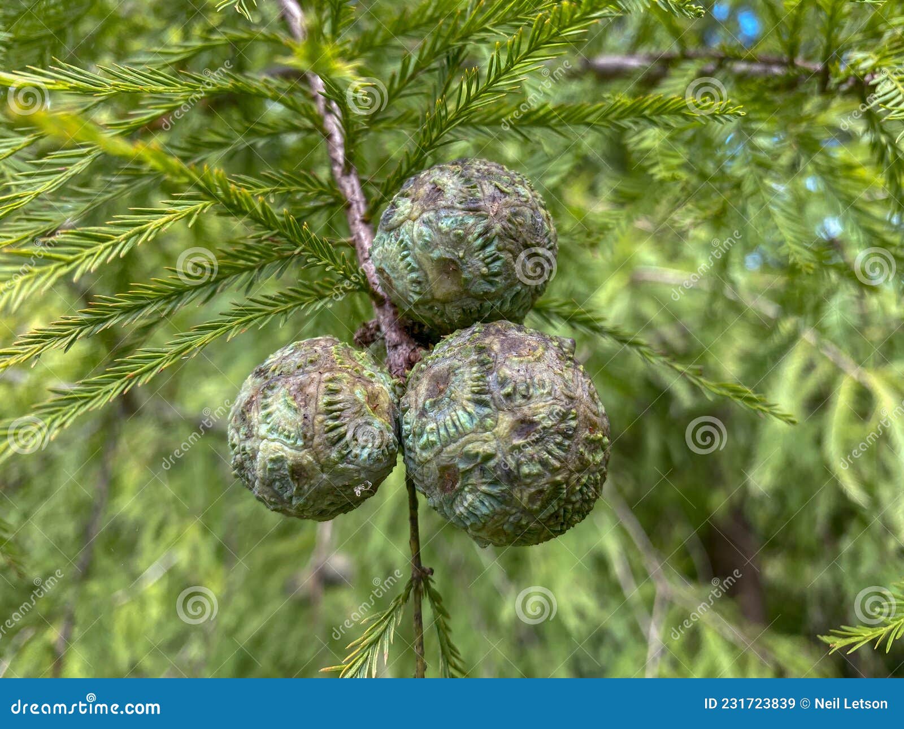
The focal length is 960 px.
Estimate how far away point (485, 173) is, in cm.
12.8
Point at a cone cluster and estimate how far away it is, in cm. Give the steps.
Location: (459, 394)
Edges: (329, 518), (551, 222)
Span in pixels = sqrt((551 - 329)^2 + (518 - 222)^2) = 370 px
Actual span ≈ 4.7 cm
Distance from the camera = focal length * actual span / span in pixels = 960 * 4.7 / 370 = 12.2 cm
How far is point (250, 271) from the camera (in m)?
0.127
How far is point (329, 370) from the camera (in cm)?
12.2
